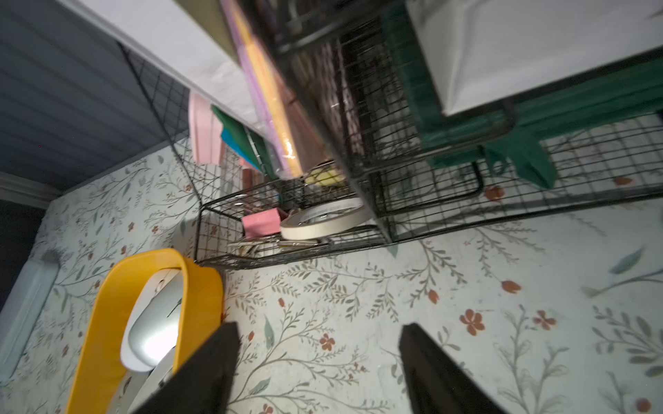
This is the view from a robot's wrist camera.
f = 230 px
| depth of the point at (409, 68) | 6 in |
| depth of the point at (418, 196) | 9 in |
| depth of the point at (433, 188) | 9 in |
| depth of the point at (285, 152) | 6 in |
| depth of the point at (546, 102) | 4 in |
